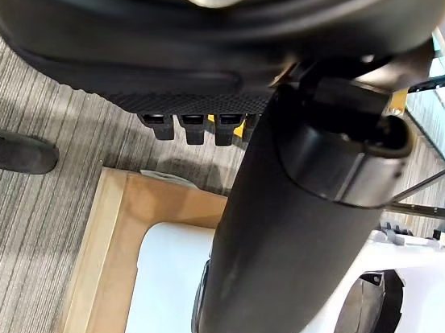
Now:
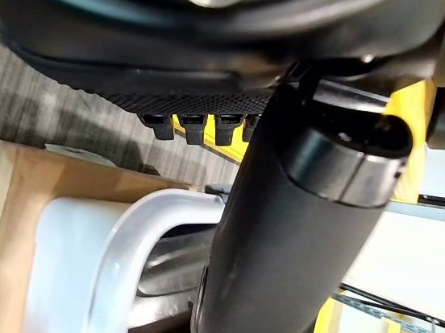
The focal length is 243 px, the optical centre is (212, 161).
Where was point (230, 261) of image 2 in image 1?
on the gripper
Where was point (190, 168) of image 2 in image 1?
hidden
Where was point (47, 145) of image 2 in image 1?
[141, 171]
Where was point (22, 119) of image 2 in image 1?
[122, 147]
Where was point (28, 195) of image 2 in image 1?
[132, 221]
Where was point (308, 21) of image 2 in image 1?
on the gripper
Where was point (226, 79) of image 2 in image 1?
on the gripper
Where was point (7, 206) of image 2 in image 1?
[115, 231]
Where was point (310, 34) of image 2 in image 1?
on the gripper
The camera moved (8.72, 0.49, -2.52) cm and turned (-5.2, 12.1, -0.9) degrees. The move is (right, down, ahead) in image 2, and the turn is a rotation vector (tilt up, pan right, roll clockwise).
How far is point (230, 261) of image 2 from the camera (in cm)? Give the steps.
In image 1: it moves with the camera, so can't triangulate
Depth ≈ 9.3 cm
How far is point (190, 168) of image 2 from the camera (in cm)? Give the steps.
In image 1: hidden, so can't triangulate
Depth ≈ 90.3 cm
